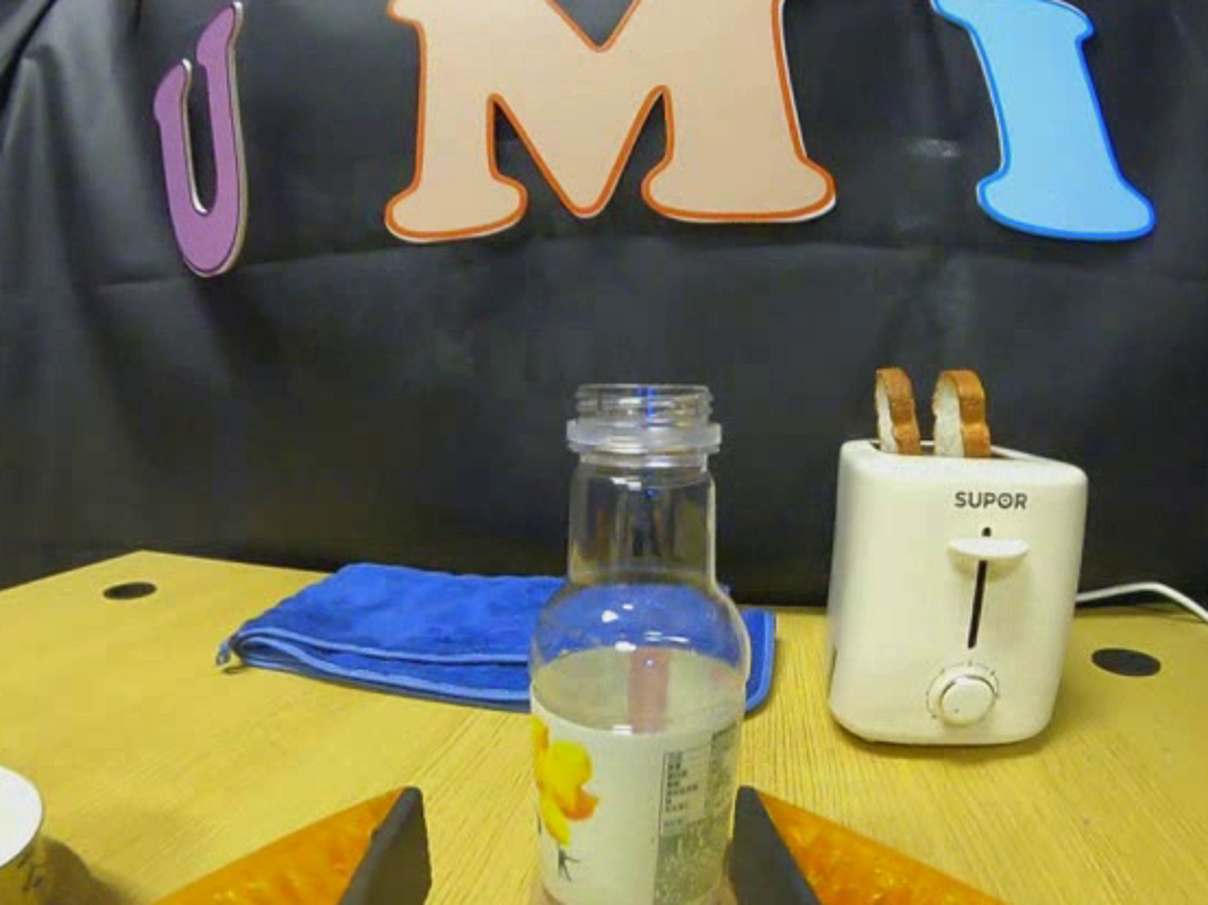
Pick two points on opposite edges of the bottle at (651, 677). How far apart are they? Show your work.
True size ≈ 5.2 cm
Opposite edges: (530, 676), (746, 679)
Size in the image = √((746 - 530)² + (679 - 676)²) = 216 px
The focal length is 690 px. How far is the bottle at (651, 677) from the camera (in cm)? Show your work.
Depth = focal length × true size / size in the image = 690 × 5.2 / 216 = 16.6 cm
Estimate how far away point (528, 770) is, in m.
0.307
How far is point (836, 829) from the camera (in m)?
0.120
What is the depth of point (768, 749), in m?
0.327
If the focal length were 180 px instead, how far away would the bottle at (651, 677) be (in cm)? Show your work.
Depth = focal length × true size / size in the image = 180 × 5.2 / 216 = 4.3 cm
